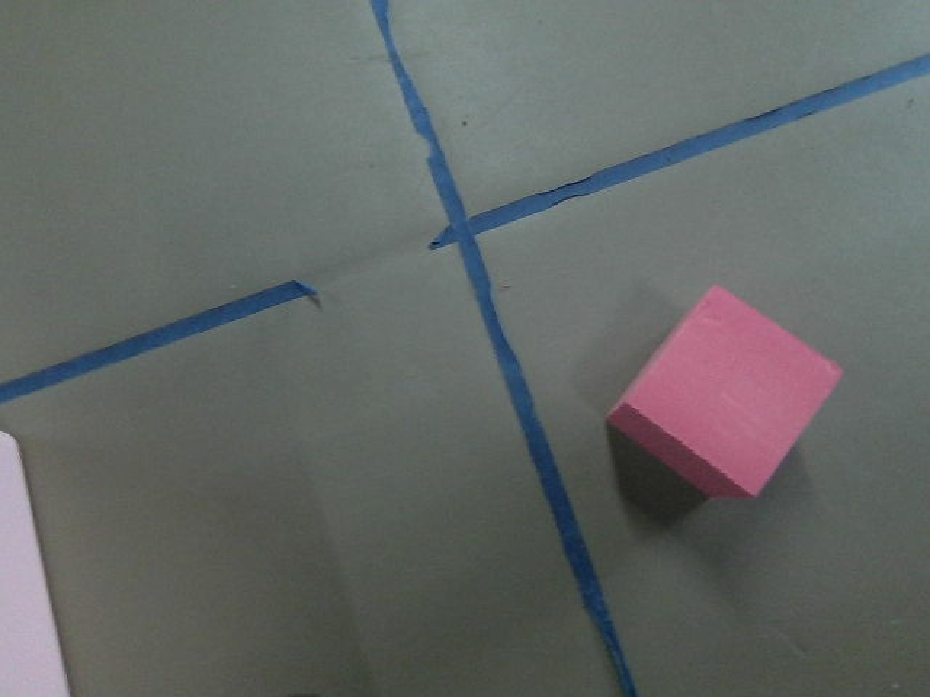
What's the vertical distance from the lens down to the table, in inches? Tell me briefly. It's 12.9 inches up.
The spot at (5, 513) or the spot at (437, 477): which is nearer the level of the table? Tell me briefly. It's the spot at (437, 477).
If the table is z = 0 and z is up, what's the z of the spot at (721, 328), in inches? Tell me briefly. It's 2.3 inches up.
